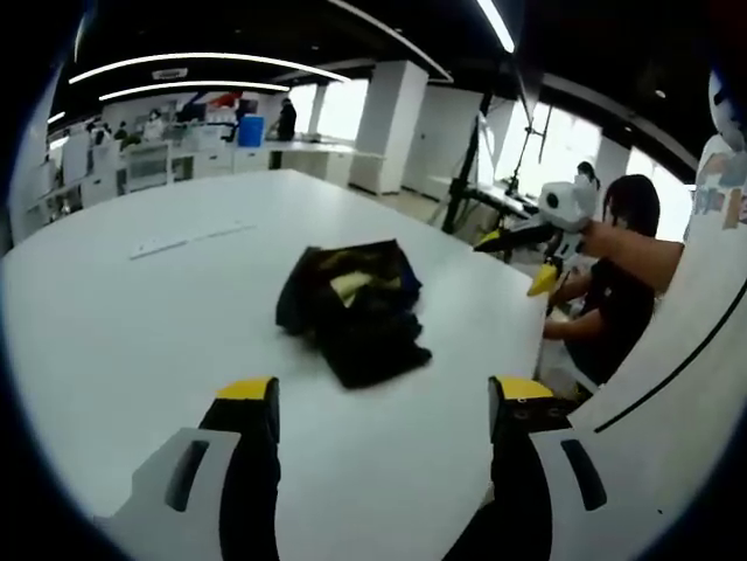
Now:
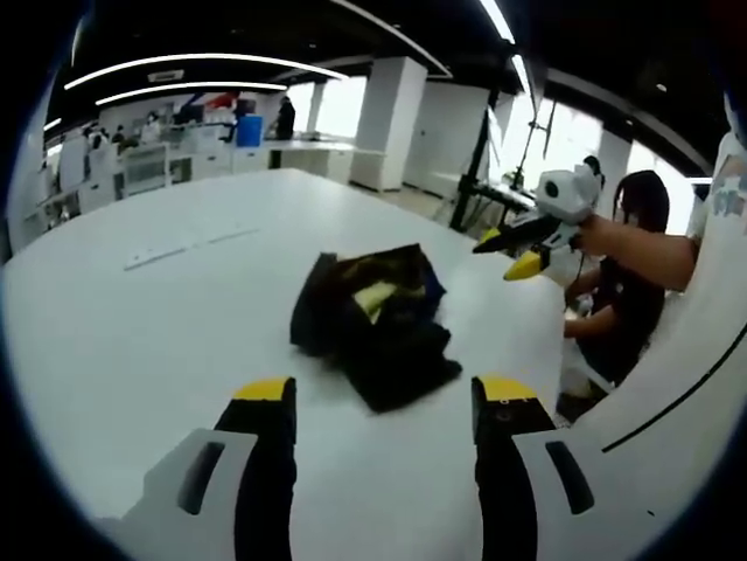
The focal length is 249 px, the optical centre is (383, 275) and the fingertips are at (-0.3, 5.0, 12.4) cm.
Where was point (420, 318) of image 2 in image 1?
[395, 309]
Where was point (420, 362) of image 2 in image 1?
[392, 348]
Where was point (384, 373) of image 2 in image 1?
[356, 353]
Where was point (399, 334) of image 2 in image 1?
[374, 322]
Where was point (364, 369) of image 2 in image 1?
[339, 350]
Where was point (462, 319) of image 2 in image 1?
[440, 314]
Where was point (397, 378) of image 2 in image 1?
[369, 359]
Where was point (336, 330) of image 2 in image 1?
[314, 312]
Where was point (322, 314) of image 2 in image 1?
[302, 299]
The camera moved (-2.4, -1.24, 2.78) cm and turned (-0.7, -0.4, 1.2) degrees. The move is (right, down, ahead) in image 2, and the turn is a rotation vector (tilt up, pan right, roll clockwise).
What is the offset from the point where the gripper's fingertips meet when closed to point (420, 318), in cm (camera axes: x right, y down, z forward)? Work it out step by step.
Match in image 1: (395, 309)
Lens distortion: small
With the camera's turn undone = (395, 309) rotated by (0.7, 0.4, -1.2) degrees = (397, 306)
Shift in x = 397 − 420 = -23 px
Pixels from centre = 397 − 383 = 14 px
Depth = (focal length × move right − pixels from centre × move ahead) ÷ shift = (249 × (-2.4) − 14 × 2.78) ÷ (-23) = (-597.6 − 38.92) ÷ (-23) = -636.52 ÷ (-23) = 27.7 cm
Right of the camera ≈ 4.3 cm
Down from the camera ≈ 4.9 cm
Offset = (right, down, depth) − fingertips = (4.3, 4.9, 27.7) − (-0.3, 5.0, 12.4) = (4.6, -0.1, 15.3) cm
If I closed now, would that point be between the fingertips? no
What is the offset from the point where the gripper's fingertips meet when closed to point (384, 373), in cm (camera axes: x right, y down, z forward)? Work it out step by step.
Match in image 1: (356, 353)
Lens distortion: small
With the camera's turn undone = (356, 353) rotated by (0.7, 0.4, -1.2) degrees = (359, 350)
Shift in x = 359 − 384 = -25 px
Pixels from centre = 359 − 383 = -24 px
Depth = (focal length × move right − pixels from centre × move ahead) ÷ shift = (249 × (-2.4) − (-24) × 2.78) ÷ (-25) = (-597.6 − (-66.72)) ÷ (-25) = -530.88 ÷ (-25) = 21.2 cm
Right of the camera ≈ 0.1 cm
Down from the camera ≈ 8.9 cm
Offset = (right, down, depth) − fingertips = (0.1, 8.9, 21.2) − (-0.3, 5.0, 12.4) = (0.4, 3.9, 8.8) cm
If I closed now, would that point be between the fingertips? no
